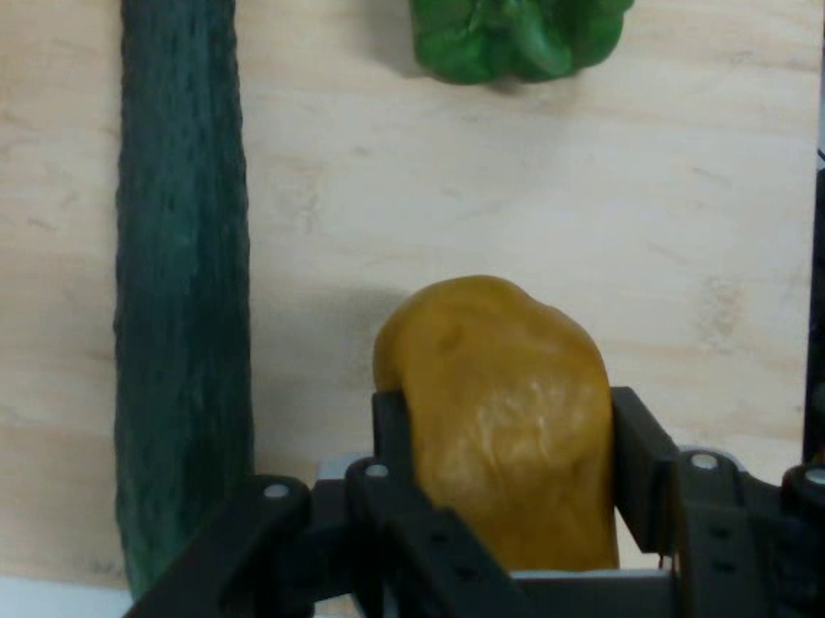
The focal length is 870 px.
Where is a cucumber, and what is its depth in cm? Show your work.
Position in the image: (184, 419)
Opposite edges: (117, 293), (247, 293)
Size in the image = 247 - 117 = 130 px
True size ~ 3.7 cm
Distance from the camera = focal length * true size / size in the image = 870 * 3.7 / 130 = 24.8 cm
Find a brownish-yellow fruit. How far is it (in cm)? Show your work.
Position in the image: (502, 380)
Opposite edges: (411, 428), (611, 419)
Size in the image = sqrt((611 - 411)**2 + (428 - 419)**2) = 200 px
True size ~ 4.0 cm
Distance from the camera = focal length * true size / size in the image = 870 * 4.0 / 200 = 17.4 cm
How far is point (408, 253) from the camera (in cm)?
28.2
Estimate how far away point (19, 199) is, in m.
0.29
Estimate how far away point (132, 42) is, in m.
0.27
